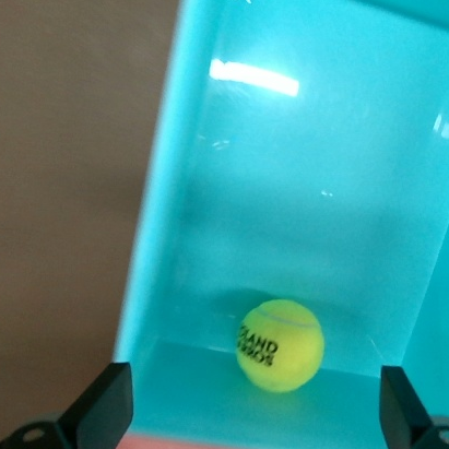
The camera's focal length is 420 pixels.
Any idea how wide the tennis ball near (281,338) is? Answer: Close to 6.6 centimeters.
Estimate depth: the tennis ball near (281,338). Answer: Depth: 31.0 centimeters.
